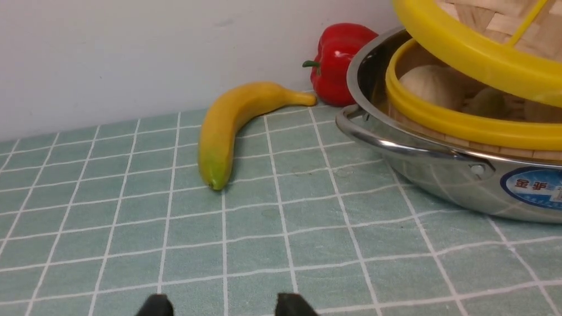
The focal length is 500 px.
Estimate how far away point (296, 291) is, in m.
0.33
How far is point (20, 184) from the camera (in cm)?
48.4
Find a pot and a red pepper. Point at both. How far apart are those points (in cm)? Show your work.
Pot: at (437, 178), depth ~ 34.2 cm
Red pepper: at (340, 53), depth ~ 47.5 cm
Offset across the image ~ 12.9 cm
Depth offset = 47.5 - 34.2 = 13.3 cm
Total distance = sqrt(offset across the image**2 + depth offset**2) = sqrt(12.9**2 + 13.3**2) = 18.5 cm
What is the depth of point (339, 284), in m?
0.33
